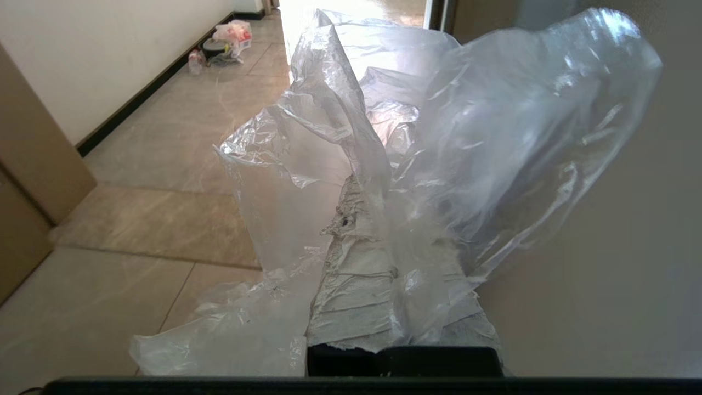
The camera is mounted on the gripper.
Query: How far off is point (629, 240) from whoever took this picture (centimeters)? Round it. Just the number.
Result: 29
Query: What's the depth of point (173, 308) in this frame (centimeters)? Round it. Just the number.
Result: 83
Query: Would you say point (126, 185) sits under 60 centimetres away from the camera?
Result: no
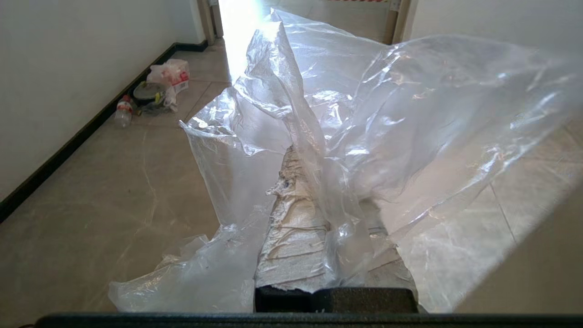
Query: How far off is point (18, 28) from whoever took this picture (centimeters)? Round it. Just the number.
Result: 93
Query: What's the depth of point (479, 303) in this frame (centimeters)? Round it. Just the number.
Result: 72
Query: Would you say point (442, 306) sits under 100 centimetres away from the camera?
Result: yes
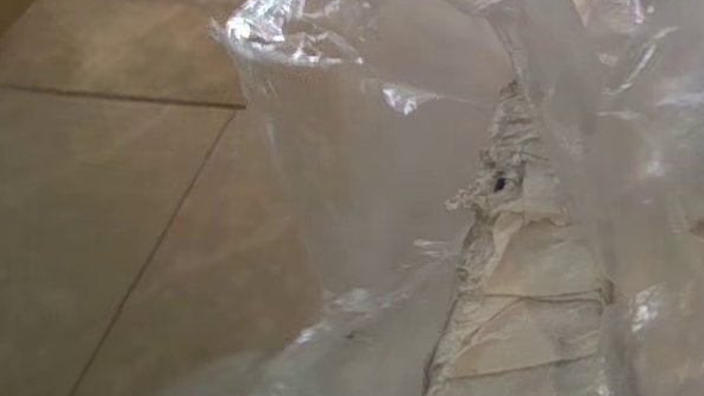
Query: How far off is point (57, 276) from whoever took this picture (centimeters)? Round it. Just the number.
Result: 101
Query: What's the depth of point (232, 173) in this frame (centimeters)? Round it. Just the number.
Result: 109
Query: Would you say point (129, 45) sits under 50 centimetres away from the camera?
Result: no
